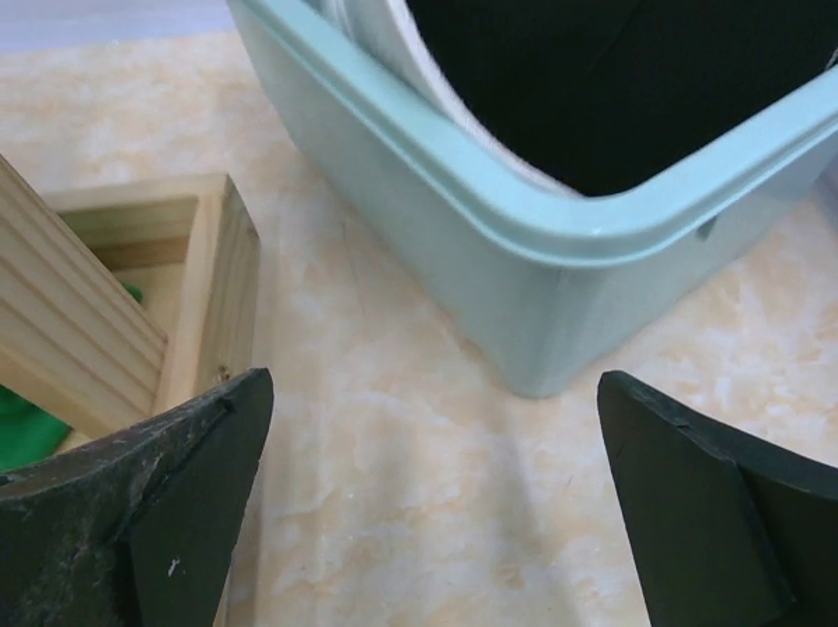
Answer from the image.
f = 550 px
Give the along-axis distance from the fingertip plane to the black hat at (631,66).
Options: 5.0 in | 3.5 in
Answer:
5.0 in
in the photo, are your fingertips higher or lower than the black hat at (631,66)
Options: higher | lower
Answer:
lower
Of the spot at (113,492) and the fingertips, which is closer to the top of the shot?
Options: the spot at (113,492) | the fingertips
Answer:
the fingertips
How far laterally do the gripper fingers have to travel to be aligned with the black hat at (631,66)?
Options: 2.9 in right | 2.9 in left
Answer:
2.9 in right
